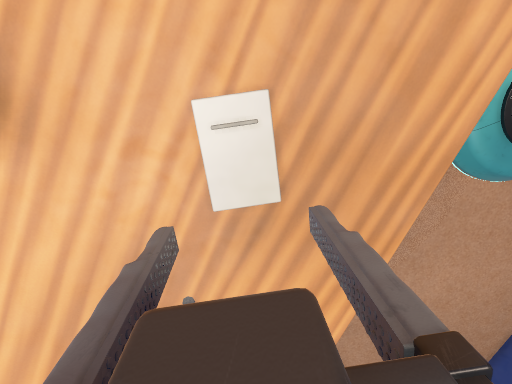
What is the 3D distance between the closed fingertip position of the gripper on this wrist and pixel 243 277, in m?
0.090

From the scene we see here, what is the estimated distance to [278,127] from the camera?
0.202 meters

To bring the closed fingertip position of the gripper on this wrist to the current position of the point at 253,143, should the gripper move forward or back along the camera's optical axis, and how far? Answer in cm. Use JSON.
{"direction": "forward", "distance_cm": 3.5}

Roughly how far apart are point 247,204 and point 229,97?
8.0cm

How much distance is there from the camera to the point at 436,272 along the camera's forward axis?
115.8 centimetres

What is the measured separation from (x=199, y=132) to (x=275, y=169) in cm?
6.2

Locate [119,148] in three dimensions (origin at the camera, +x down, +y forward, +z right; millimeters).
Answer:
(-32, 200, -99)

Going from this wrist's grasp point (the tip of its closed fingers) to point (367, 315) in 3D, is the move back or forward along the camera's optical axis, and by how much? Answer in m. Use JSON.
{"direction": "back", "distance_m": 0.074}

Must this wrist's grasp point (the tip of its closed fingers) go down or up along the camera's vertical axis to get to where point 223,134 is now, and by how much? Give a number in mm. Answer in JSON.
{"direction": "up", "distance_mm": 64}

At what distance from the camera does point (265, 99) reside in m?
0.193

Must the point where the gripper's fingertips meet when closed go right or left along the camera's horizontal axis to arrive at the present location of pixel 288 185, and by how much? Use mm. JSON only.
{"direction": "right", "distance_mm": 33}

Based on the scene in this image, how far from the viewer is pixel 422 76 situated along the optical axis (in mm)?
197

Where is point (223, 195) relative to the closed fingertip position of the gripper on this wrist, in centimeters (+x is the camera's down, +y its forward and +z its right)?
(-2.0, 4.6, -1.7)

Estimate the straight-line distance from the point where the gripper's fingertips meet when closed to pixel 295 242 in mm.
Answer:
80

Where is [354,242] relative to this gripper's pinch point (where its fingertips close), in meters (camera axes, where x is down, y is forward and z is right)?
(0.000, -0.047, 0.051)

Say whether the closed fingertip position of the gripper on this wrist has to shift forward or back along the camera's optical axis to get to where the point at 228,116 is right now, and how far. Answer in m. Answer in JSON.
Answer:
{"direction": "forward", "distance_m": 0.028}

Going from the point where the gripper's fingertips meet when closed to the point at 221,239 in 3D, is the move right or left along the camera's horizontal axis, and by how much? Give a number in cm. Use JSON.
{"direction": "left", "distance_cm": 2.1}

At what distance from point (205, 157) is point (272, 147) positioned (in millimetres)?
50

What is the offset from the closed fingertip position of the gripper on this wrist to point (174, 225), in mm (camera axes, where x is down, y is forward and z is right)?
(5, 54, -58)

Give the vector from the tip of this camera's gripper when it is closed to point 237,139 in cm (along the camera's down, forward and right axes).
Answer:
(-6.0, 3.3, -0.6)
